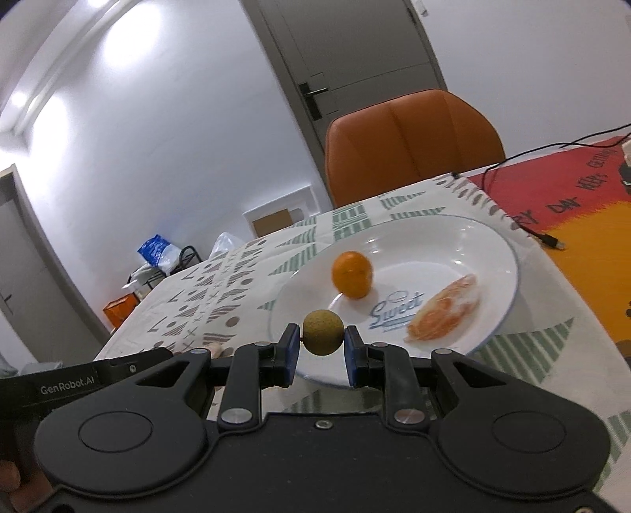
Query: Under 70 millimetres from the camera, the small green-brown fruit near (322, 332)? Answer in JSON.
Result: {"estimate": false}
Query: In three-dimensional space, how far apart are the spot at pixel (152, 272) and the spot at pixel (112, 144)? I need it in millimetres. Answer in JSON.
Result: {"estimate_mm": 993}
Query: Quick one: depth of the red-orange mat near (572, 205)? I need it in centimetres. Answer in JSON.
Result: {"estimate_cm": 26.0}
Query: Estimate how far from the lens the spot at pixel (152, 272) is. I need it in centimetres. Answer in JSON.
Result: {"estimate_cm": 187.5}
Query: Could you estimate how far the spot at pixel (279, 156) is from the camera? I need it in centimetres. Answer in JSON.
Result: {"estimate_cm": 163.4}
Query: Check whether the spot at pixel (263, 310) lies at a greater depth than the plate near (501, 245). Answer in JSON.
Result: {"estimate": true}
